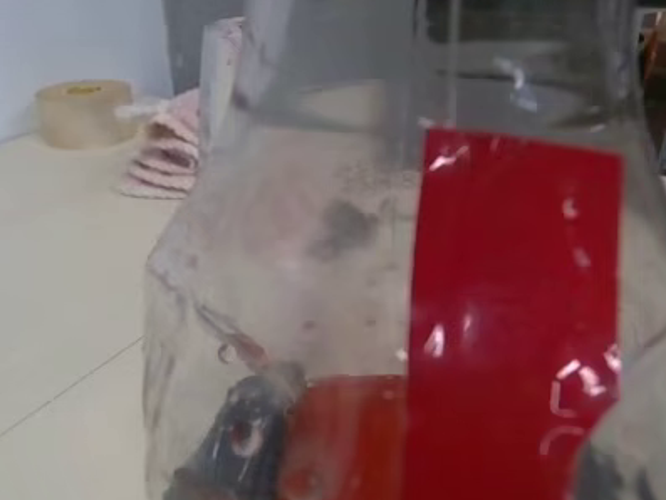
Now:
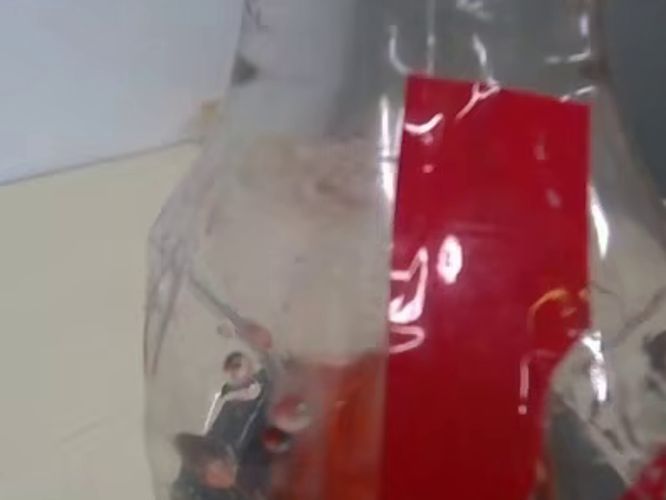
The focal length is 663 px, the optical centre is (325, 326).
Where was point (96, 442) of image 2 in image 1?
out of view
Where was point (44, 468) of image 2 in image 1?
out of view
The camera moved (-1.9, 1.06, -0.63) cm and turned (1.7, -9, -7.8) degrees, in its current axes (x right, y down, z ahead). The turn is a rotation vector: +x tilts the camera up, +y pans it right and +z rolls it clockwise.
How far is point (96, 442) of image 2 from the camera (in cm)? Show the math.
In image 1: out of view, so can't triangulate
Depth by eye ≈ 31.5 cm
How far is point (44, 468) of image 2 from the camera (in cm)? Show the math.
In image 1: out of view, so can't triangulate
Depth by eye ≈ 30.0 cm
